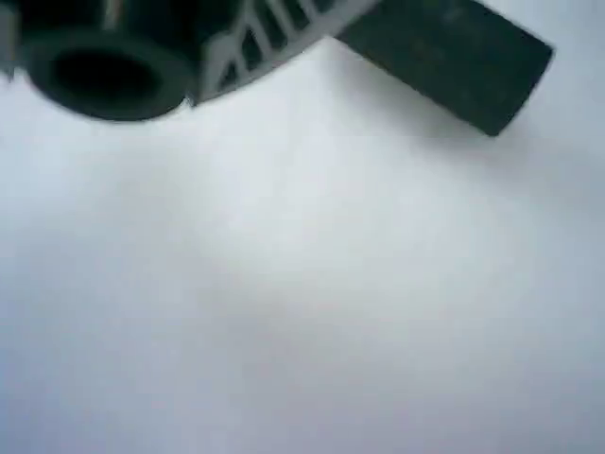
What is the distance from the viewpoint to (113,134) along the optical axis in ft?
0.52

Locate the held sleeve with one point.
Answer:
(104,76)

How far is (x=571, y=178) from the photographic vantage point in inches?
6.37
